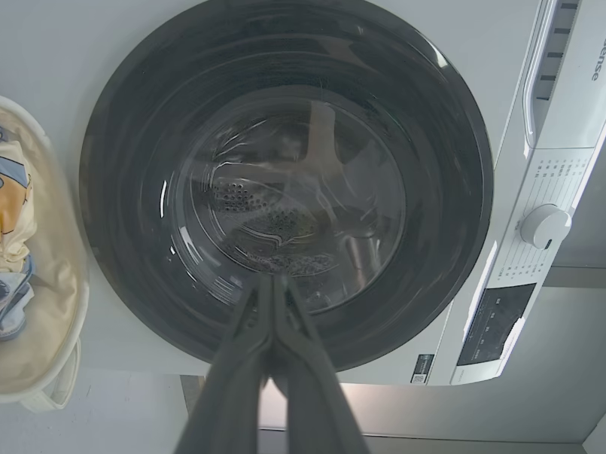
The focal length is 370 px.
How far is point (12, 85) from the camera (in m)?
0.411
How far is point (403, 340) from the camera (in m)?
0.544
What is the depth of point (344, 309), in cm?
55.1
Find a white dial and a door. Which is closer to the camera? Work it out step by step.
White dial: at (543, 226), depth ~ 50.0 cm
Door: at (132, 130), depth ~ 40.0 cm
Comparison: 40.0 < 50.0
Closer to the camera: door
